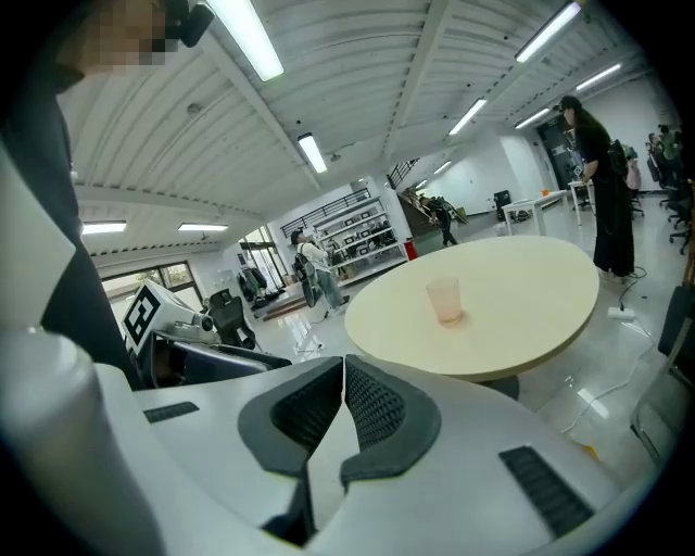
What's the depth to pixel x=213, y=227?
=> ~2.84 m
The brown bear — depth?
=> This photo doesn't show any brown bear.
Along the viewing direction, how far away is the cup?
=> ~0.35 m
